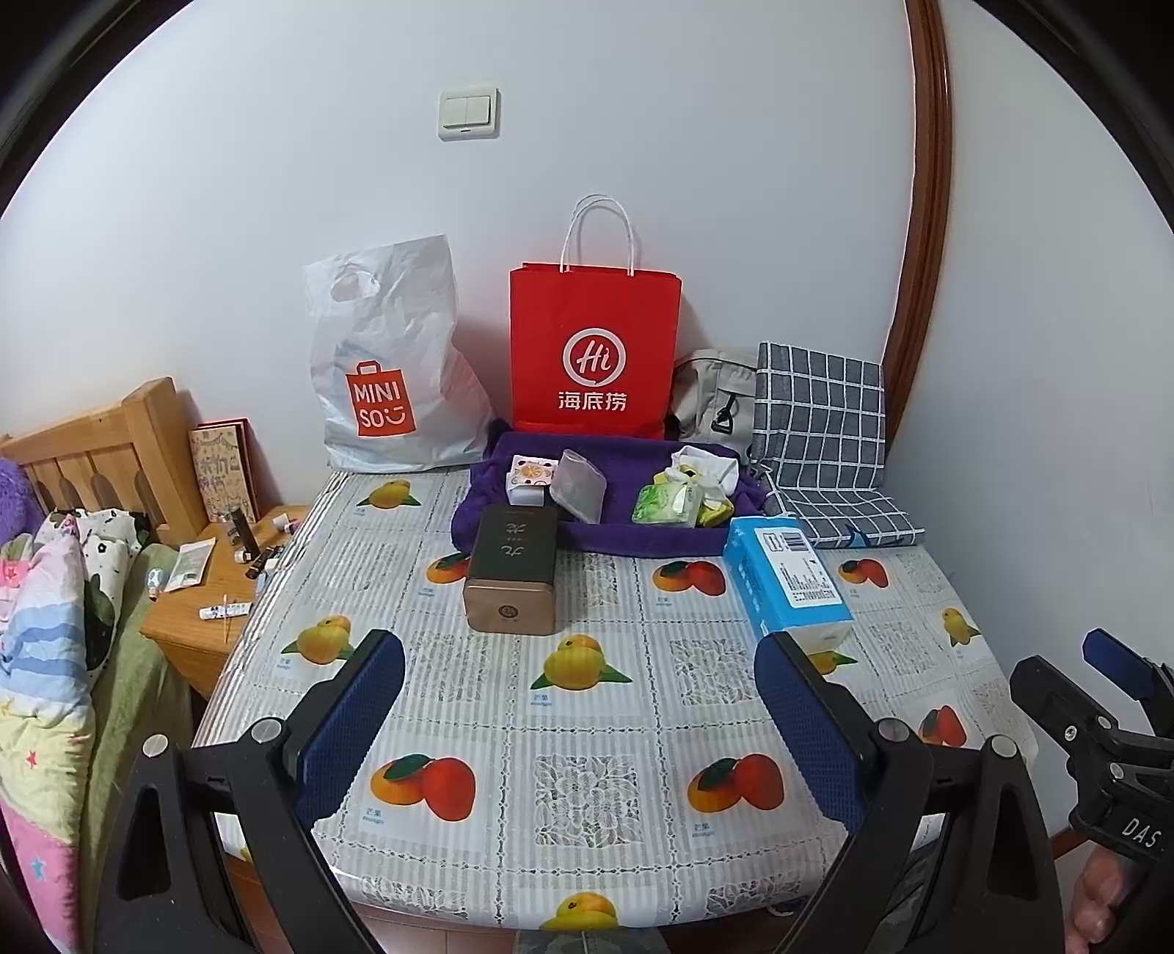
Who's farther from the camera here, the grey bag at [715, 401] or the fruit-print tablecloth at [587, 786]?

The grey bag.

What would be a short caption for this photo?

Gripper facing a cluttered table

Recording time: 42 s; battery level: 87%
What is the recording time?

The recording time is 42 s.

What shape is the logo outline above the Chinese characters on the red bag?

A round speech bubble

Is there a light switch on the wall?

Yes, there is a white switch on the wall.

